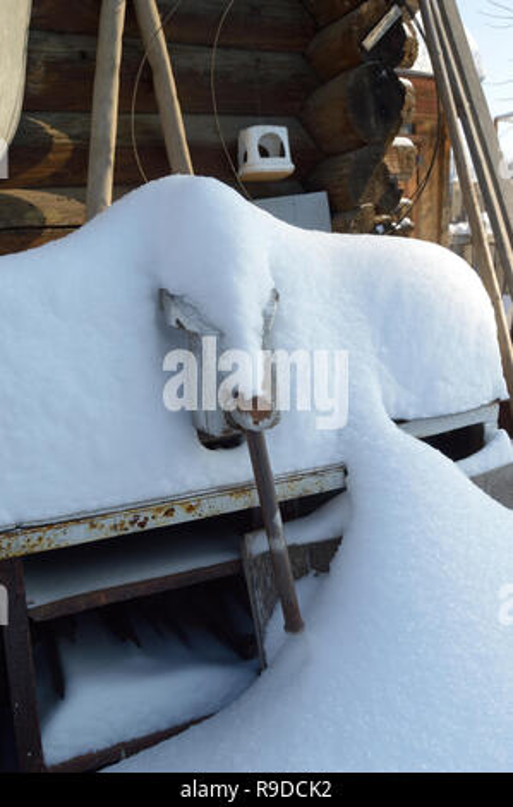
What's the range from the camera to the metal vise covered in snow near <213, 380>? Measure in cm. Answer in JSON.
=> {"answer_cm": 159.3}
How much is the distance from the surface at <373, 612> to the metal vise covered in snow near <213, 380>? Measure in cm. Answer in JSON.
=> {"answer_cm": 46.5}
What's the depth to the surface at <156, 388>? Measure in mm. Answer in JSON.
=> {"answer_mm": 1652}
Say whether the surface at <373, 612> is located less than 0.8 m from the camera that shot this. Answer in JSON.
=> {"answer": false}
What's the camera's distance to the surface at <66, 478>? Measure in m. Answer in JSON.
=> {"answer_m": 1.550}
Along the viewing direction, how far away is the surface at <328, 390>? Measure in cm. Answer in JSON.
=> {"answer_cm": 178.9}
